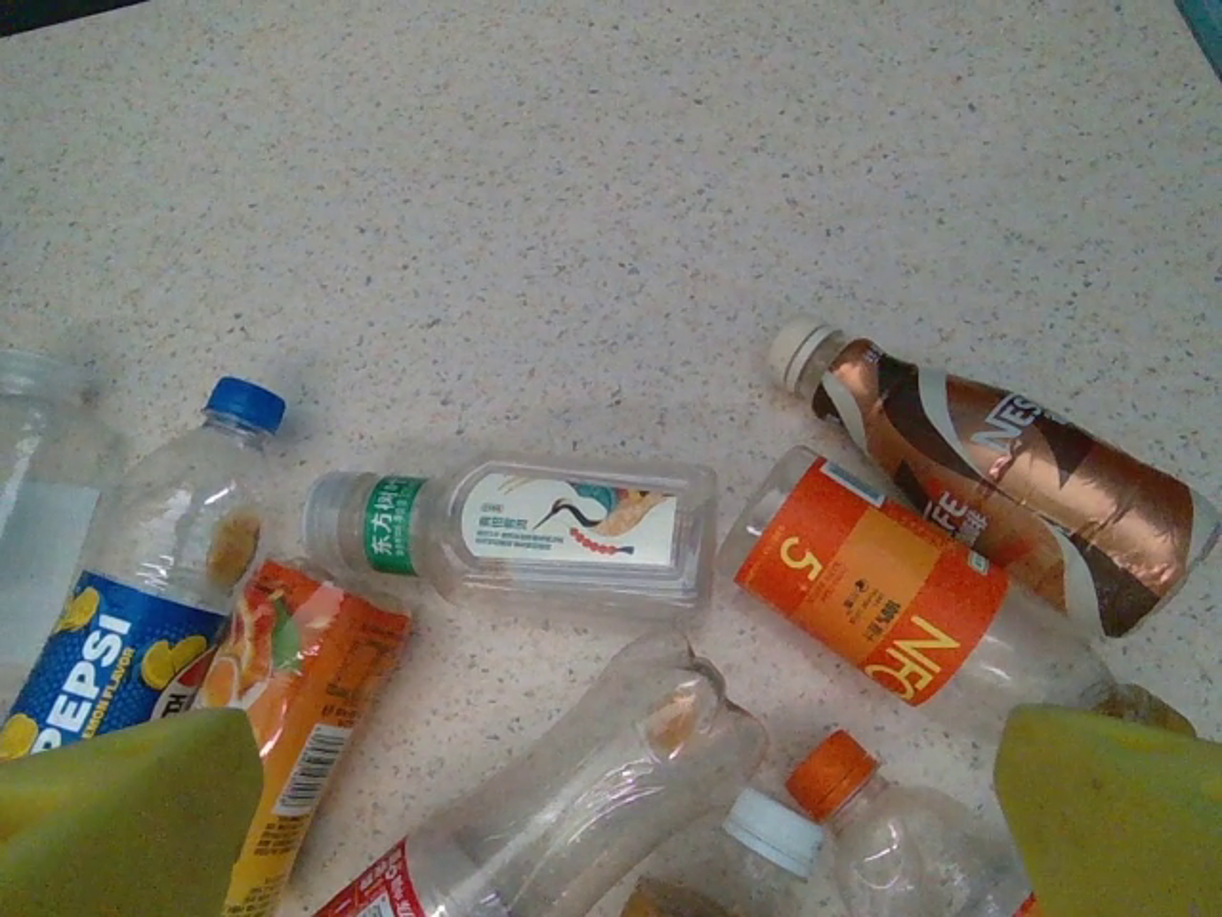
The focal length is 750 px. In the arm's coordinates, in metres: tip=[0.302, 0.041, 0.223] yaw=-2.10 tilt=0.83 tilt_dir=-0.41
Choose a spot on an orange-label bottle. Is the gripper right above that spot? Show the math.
Orange-label bottle: pixel (898, 597)
Where the gripper would land: (686, 747)
Gap right in the picture ≈ 0.072 m
Gap up in the picture ≈ 0.046 m
Picture right, in the arm's axes = (cos(yaw), sin(yaw)) = (cos(-2.10), sin(-2.10)) = (-0.505, -0.863)
Picture up, in the arm's axes = (-sin(yaw), cos(yaw)) = (0.863, -0.505)
Move = gap right × picture right + gap up × picture up = 0.072 × (-0.505, -0.863) + 0.046 × (0.863, -0.505) = (0.003, -0.085) m
Goal = tip + move = (0.302, 0.041) + (0.003, -0.085) = (0.305, -0.044) m
Distance to move = √(0.003² + (-0.085)²) = 0.085 m
Lined up (within 0.02 m)? 0.085 ≥ 0.02, so no
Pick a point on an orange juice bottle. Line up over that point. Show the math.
Orange juice bottle: pixel (302, 660)
Where the gripper would land: (686, 747)
Gap right in the picture ≈ -0.133 m
Gap up in the picture ≈ 0.029 m
Picture right, in the arm's axes = (cos(yaw), sin(yaw)) = (cos(-2.10), sin(-2.10)) = (-0.505, -0.863)
Picture up, in the arm's axes = (-sin(yaw), cos(yaw)) = (0.863, -0.505)
Move = gap right × picture right + gap up × picture up = -0.133 × (-0.505, -0.863) + 0.029 × (0.863, -0.505) = (0.092, 0.100) m
Goal = tip + move = (0.302, 0.041) + (0.092, 0.100) = (0.394, 0.141) m
Distance to move = √(0.092² + 0.100²) = 0.136 m
Already lined up (within 0.02 m)? 0.136 ≥ 0.02, so no
